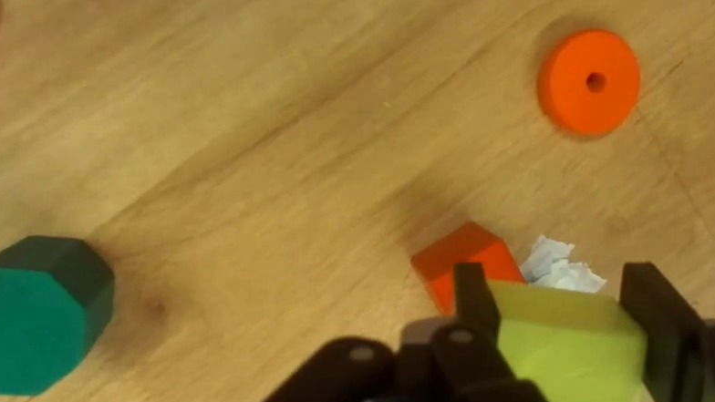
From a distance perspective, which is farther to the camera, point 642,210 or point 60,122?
point 642,210

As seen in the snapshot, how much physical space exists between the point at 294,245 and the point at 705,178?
0.164 meters

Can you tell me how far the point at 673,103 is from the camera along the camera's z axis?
0.249 metres

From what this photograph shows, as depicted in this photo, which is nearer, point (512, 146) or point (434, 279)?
point (434, 279)

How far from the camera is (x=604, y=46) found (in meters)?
0.231

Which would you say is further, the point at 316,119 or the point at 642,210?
the point at 642,210

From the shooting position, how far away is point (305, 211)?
0.236 metres

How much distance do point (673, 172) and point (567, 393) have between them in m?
0.145

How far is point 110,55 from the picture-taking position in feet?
0.723

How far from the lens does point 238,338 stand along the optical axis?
0.240 metres

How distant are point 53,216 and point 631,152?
0.205m

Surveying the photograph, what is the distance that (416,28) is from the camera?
23.2cm

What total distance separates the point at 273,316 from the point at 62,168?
8.3 cm

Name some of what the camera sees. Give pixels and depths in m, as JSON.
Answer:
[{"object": "yellow block", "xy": [571, 362], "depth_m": 0.143}]

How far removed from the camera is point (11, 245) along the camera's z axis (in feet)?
0.694

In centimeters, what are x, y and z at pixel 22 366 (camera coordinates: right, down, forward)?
(-9.1, 4.6, 19.3)

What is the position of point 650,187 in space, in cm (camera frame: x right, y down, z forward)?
(11.5, -0.6, 25.3)

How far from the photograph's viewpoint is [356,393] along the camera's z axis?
0.353 feet
